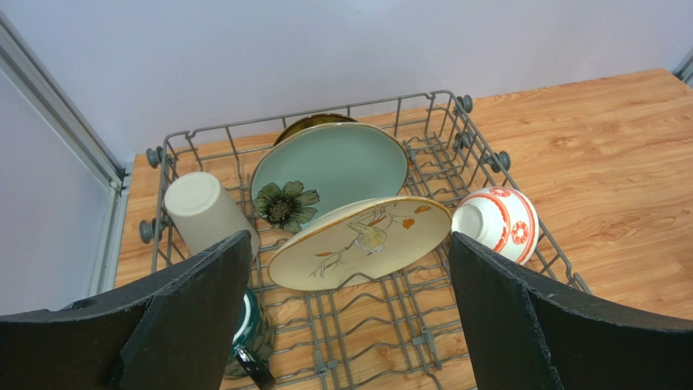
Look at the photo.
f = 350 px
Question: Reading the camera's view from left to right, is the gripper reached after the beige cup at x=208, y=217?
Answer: yes

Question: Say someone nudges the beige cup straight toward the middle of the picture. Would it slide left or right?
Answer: right

